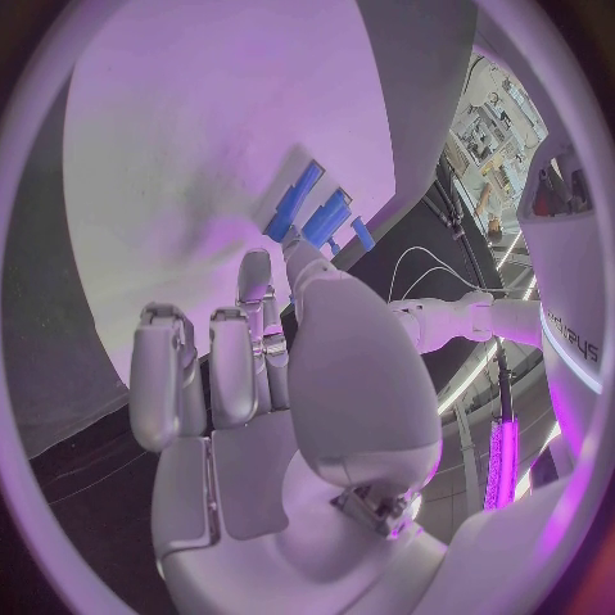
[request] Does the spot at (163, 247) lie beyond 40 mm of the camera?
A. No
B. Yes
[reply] B
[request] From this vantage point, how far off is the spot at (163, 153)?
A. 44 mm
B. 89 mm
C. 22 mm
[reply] A
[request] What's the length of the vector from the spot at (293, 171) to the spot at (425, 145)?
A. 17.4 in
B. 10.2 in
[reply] B
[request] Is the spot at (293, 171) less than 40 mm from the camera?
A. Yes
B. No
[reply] B
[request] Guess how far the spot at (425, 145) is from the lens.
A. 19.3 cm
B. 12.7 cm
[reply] A
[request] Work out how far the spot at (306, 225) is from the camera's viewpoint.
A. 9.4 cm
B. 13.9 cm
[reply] B
